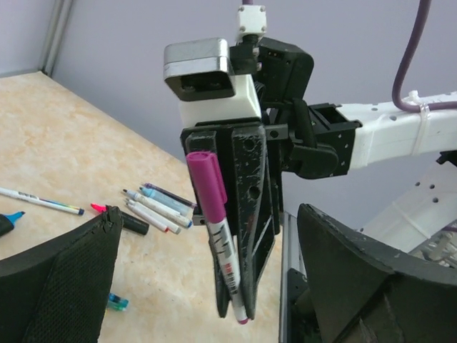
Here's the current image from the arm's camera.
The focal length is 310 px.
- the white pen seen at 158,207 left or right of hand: Left
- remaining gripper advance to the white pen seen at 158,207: 23 centimeters
